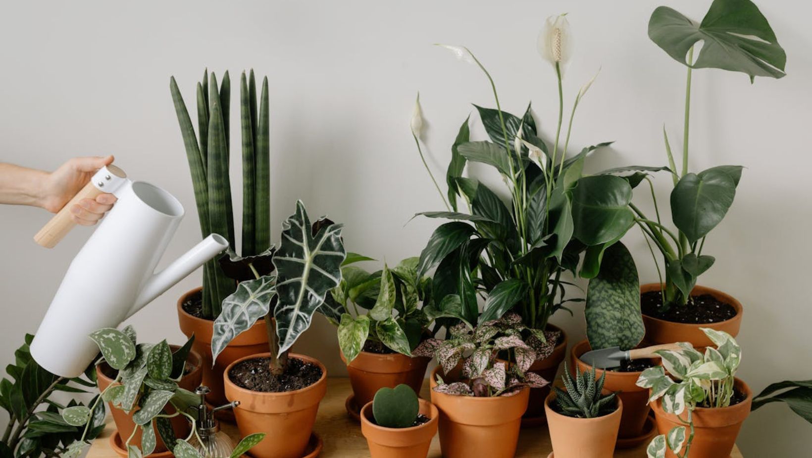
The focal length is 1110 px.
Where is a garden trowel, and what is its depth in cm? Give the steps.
Pixel: (622, 356)
Opposite edges: (579, 359), (679, 346)
Span in pixels = √((679 − 579)² + (359 − 346)²) = 101 px
Physical span ≈ 14.2 cm
Depth = focal length × physical span ÷ span in pixels = 1110 × 14.2 ÷ 101 = 156.1 cm
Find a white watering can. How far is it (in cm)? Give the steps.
Pixel: (112, 267)
Opposite edges: (44, 367), (166, 191)
Span in pixels = √((166 − 44)² + (367 − 191)²) = 214 px
Physical span ≈ 29.0 cm
Depth = focal length × physical span ÷ span in pixels = 1110 × 29.0 ÷ 214 = 150.4 cm
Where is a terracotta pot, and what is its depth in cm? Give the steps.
Pixel: (227, 356)
Opposite edges: (180, 296), (228, 401)
Span in pixels = √((228 − 180)² + (401 − 296)²) = 115 px
Physical span ≈ 17.2 cm
Depth = focal length × physical span ÷ span in pixels = 1110 × 17.2 ÷ 115 = 166.0 cm
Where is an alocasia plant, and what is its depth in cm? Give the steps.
Pixel: (282, 285)
Opposite edges: (214, 359), (333, 222)
Span in pixels = √((333 − 214)² + (359 − 222)²) = 181 px
Physical span ≈ 24.5 cm
Depth = focal length × physical span ÷ span in pixels = 1110 × 24.5 ÷ 181 = 150.2 cm
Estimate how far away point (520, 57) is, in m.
1.72
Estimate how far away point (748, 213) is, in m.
1.77
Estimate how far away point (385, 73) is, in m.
1.73
